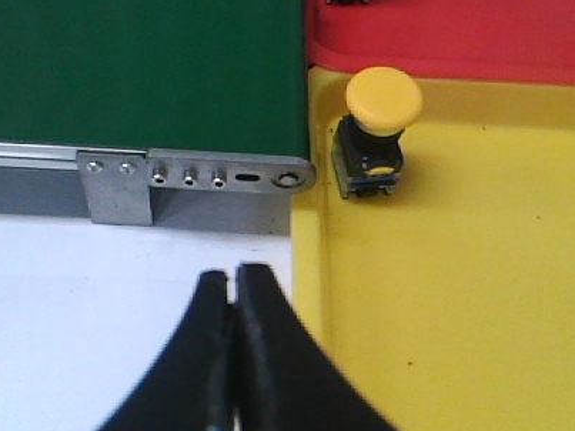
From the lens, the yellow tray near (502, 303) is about 0.361 m away.
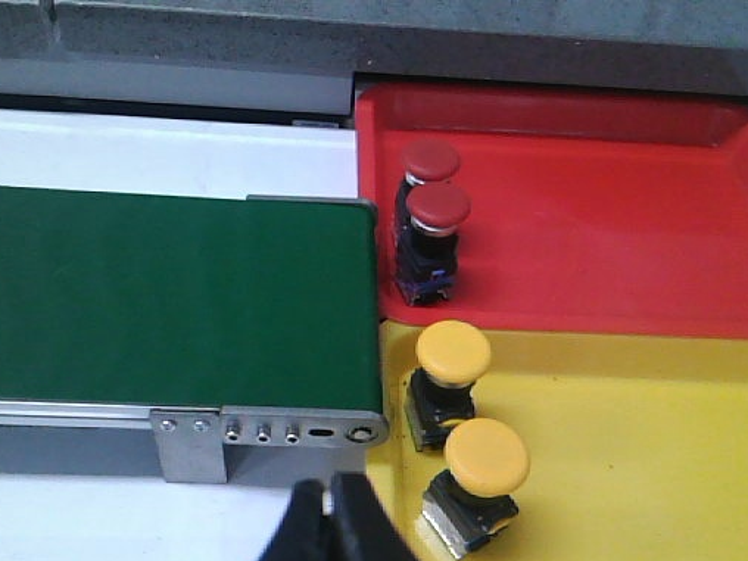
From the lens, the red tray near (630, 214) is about 0.538 m away.
